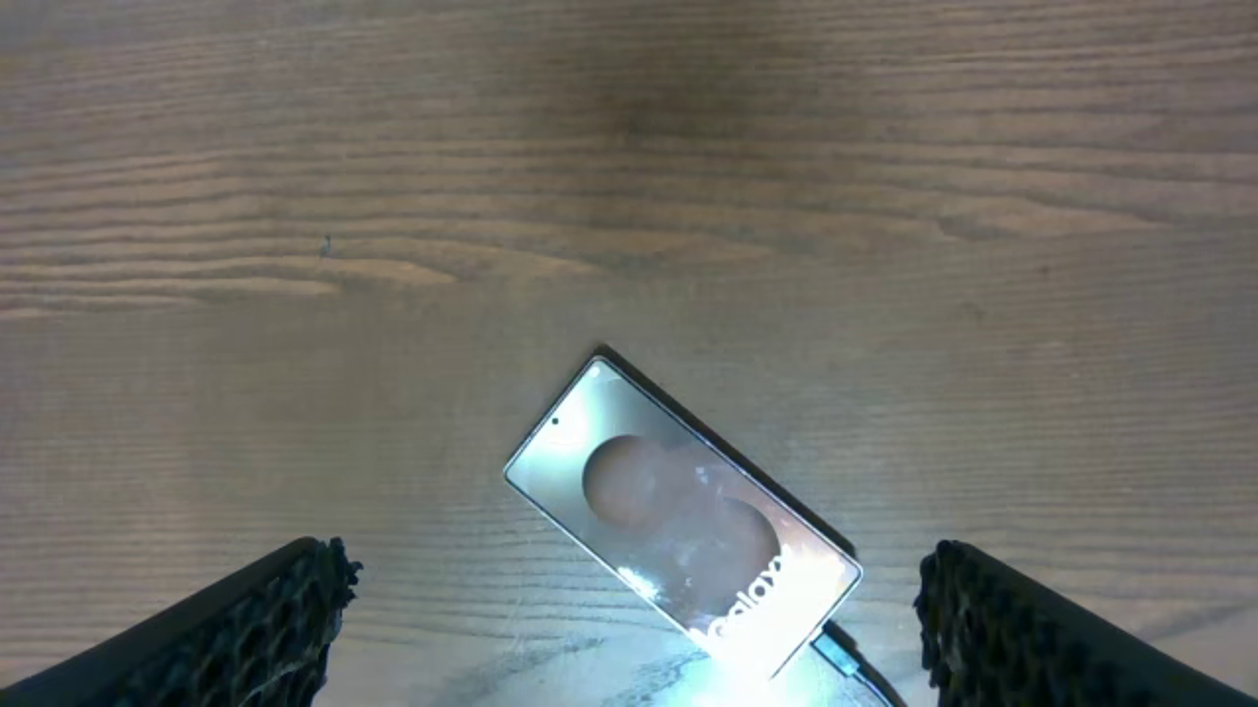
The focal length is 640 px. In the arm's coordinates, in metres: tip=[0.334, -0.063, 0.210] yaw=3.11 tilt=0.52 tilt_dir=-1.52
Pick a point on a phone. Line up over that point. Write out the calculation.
Phone: at (700, 539)
Going straight down, the gripper lands at: (650, 455)
Gap right in the picture: about 0.024 m
Gap up in the picture: about -0.039 m
Picture right, in the arm's axes = (cos(yaw), sin(yaw)) = (cos(3.11), sin(3.11)) = (-1.000, 0.032)
Picture up, in the arm's axes = (-sin(yaw), cos(yaw)) = (-0.032, -1.000)
Move = gap right * picture right + gap up * picture up = 0.024 * (-1.000, 0.032) + (-0.039) * (-0.032, -1.000) = (-0.023, 0.040) m
New position = tip + move = (0.334, -0.063) + (-0.023, 0.040) = (0.311, -0.023) m
Length of the move = sqrt((-0.023)^2 + 0.040^2) = 0.046 m
Lined up already (within 0.02 m)? 0.046 >= 0.02, so no
